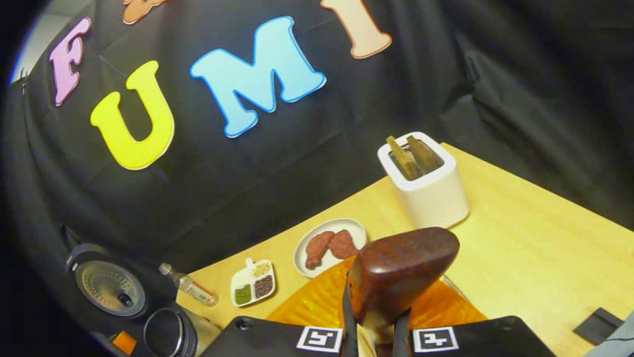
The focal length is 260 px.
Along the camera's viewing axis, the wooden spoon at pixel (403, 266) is 7.0cm out.
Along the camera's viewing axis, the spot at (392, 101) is 83.2cm out.
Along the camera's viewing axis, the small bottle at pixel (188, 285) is 59.1cm out.
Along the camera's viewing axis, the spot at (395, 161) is 52.3cm out.
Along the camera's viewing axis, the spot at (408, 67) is 79.5cm out.
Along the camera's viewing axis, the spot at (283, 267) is 65.2cm out.
